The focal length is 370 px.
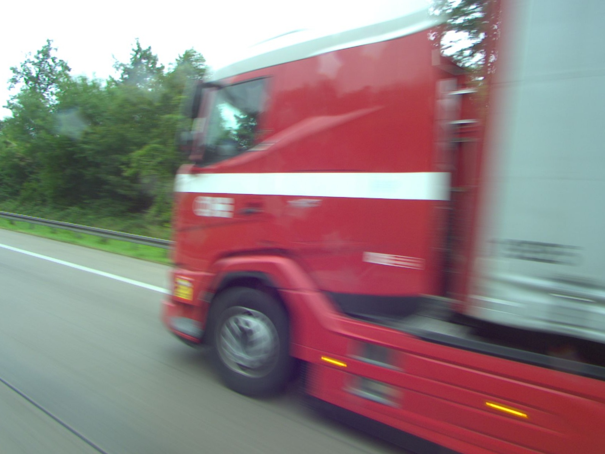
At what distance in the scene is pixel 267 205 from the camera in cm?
342

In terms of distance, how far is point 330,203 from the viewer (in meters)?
3.09

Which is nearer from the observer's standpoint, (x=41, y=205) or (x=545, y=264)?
(x=545, y=264)

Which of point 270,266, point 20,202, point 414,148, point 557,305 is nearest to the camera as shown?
point 557,305

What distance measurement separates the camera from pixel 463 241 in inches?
100

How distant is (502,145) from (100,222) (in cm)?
2359

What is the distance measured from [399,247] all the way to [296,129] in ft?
4.40

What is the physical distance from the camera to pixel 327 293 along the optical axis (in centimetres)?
295

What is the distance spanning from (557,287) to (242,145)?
2.72 metres

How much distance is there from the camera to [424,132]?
108 inches

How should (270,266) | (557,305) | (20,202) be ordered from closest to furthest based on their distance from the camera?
(557,305)
(270,266)
(20,202)

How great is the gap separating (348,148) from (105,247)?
14.1 meters

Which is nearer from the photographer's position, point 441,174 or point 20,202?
point 441,174

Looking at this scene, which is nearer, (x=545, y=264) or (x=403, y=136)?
(x=545, y=264)

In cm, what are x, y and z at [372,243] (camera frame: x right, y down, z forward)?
(54, 13, 288)

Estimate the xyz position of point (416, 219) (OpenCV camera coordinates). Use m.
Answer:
(0.83, -0.05, 2.72)

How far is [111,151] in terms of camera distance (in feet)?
70.9

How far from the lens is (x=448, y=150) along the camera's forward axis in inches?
104

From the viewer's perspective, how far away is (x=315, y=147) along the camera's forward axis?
316 centimetres

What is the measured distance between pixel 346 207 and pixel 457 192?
0.82 meters

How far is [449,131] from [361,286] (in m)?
1.27

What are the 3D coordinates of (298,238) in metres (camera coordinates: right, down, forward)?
(-0.04, 0.10, 3.23)

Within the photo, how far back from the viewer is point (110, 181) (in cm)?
2298
